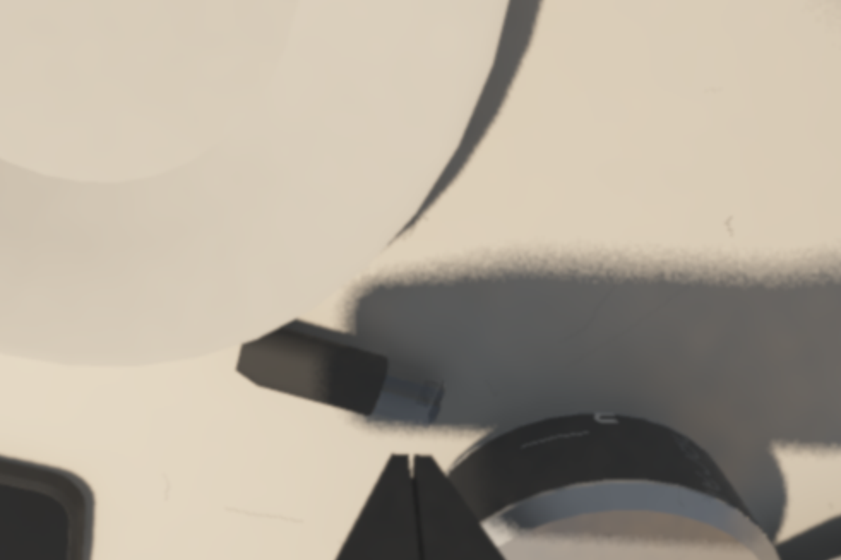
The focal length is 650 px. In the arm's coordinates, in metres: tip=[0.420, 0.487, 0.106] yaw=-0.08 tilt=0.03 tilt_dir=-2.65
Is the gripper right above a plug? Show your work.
Plug: at (339, 377)
Going straight down, the gripper lands at: (406, 407)
Gap right in the picture ≈ -0.016 m
Gap up in the picture ≈ 0.007 m
Picture right, in the arm's axes = (cos(yaw), sin(yaw)) = (cos(-0.08), sin(-0.08)) = (0.997, -0.080)
Picture up, in the arm's axes = (-sin(yaw), cos(yaw)) = (0.080, 0.997)
Move = gap right × picture right + gap up × picture up = -0.016 × (0.997, -0.080) + 0.007 × (0.080, 0.997) = (-0.015, 0.008) m
Target = tip + move = (0.420, 0.487) + (-0.015, 0.008) = (0.405, 0.495) m
Length of the move = √((-0.015)² + 0.008²) = 0.017 m
Lined up (within 0.02 m)? 0.017 < 0.02, so yes
